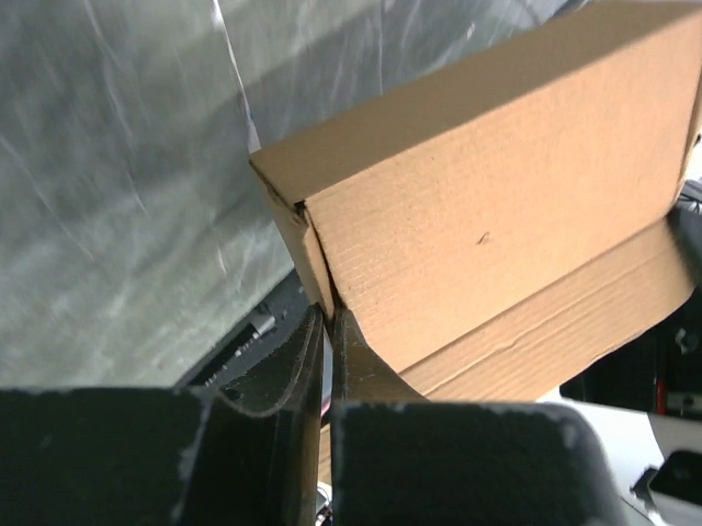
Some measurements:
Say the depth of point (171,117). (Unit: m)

~0.13 m

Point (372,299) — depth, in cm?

~15 cm

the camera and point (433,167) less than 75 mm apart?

no

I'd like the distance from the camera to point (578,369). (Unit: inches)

~9 in

